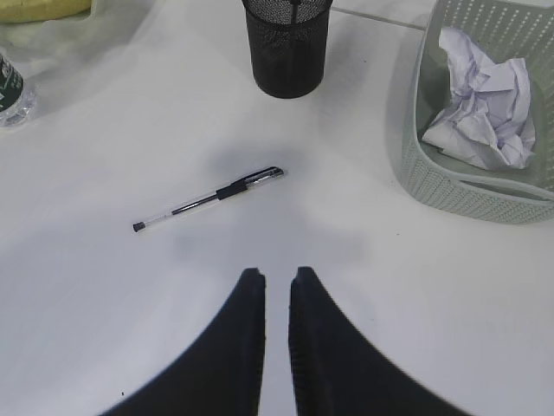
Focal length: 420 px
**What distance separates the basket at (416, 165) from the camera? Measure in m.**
0.342m

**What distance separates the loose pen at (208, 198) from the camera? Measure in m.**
0.411m

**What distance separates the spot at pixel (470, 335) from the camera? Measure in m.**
0.351m

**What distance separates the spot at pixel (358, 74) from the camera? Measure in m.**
0.465m

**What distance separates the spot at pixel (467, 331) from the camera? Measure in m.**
0.352m

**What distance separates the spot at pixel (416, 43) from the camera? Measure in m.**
0.479m

